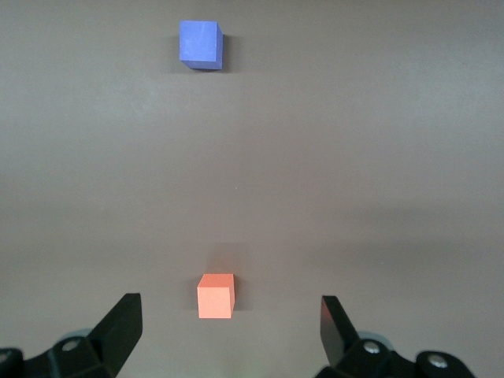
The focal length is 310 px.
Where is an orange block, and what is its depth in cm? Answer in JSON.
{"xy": [216, 295], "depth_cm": 55.9}
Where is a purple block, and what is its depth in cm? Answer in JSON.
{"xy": [200, 44], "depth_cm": 48.2}
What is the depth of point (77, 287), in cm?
63.5
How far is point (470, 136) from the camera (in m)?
0.546
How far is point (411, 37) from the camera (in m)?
0.522
